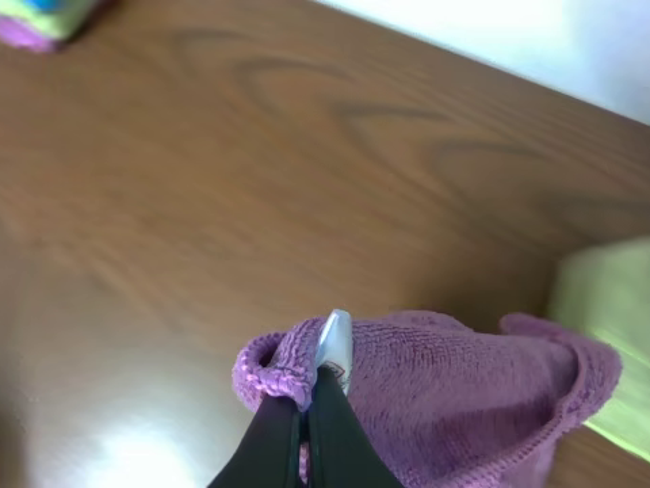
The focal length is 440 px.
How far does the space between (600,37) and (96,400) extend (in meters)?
0.511

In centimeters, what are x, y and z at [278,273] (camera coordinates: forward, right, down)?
(38.3, -4.1, 2.5)

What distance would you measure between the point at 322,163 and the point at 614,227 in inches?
9.89

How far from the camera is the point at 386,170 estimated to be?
15.81 inches

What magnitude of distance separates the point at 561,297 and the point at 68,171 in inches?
18.24

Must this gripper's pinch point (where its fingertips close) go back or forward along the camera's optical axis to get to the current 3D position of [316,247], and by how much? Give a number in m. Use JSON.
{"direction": "forward", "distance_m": 0.293}

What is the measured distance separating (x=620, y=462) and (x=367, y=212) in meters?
0.267

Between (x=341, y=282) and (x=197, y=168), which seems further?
(x=197, y=168)

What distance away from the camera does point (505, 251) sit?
0.378 metres

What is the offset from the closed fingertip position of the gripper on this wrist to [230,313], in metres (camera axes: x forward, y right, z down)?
(0.282, -0.076, 0.026)

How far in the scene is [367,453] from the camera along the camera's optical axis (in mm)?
61

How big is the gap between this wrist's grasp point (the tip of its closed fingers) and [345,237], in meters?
0.297

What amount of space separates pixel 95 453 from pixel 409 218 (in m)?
0.331

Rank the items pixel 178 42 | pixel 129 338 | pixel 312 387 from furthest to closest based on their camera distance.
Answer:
pixel 178 42 > pixel 129 338 > pixel 312 387

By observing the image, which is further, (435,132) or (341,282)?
(435,132)

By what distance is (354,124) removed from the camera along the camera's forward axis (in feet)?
1.360

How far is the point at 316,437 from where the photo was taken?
2.56 inches

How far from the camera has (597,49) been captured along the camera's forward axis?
0.370 metres

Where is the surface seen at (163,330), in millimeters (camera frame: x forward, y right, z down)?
(376, -142, 75)

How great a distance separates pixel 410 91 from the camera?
0.419 metres

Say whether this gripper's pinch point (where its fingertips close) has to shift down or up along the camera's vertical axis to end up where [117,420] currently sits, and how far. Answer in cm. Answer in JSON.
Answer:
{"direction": "down", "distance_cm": 11.4}

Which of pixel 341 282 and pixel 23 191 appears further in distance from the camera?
pixel 23 191

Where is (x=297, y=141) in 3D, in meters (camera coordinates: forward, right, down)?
(0.413, -0.027, -0.096)

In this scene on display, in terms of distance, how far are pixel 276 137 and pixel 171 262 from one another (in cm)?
15.2

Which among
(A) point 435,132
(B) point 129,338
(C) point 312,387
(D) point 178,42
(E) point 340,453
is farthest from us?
(D) point 178,42

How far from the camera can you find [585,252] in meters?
0.374

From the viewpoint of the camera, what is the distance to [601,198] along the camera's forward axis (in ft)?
1.261
